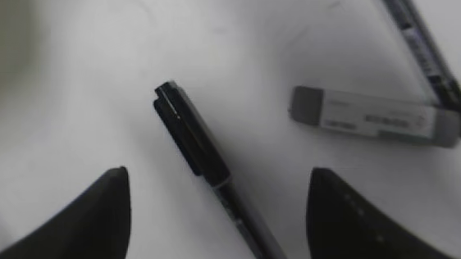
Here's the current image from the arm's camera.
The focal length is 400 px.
Camera's-eye view: which sideways move, right or left, would carry the gripper clear of the eraser? -> Left.
Would someone who claims the eraser lies right of the image centre be mistaken? -> No.
